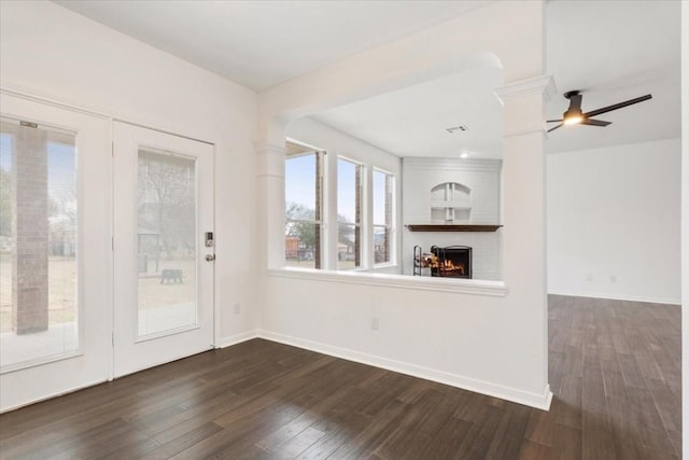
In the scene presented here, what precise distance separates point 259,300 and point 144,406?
1.66 metres

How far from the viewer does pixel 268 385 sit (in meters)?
2.56

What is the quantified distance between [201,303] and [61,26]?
2383mm

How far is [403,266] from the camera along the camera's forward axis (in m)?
7.30

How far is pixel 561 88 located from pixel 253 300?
4.11 metres

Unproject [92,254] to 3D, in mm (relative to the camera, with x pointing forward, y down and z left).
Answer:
(2537, 184, 1880)

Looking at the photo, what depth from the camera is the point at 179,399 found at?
2.33 m

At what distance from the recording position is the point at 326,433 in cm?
194

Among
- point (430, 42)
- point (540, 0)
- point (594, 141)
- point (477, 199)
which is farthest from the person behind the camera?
point (477, 199)

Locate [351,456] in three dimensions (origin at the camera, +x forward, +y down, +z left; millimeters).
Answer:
(1739, 1154, -36)

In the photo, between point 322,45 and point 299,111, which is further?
point 299,111

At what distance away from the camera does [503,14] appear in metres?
2.33

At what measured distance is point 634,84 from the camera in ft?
11.9

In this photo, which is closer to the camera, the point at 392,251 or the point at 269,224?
the point at 269,224

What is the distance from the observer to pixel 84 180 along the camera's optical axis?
2.50 meters

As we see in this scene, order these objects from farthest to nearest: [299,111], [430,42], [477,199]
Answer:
1. [477,199]
2. [299,111]
3. [430,42]

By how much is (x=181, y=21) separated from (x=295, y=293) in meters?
2.54

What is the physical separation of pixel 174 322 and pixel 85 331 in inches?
27.2

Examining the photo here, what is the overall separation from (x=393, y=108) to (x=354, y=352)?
2981 mm

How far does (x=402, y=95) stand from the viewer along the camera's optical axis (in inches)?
154

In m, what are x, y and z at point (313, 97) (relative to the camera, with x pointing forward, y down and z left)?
(3.35, -1.30, 0.30)

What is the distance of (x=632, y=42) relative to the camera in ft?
9.31
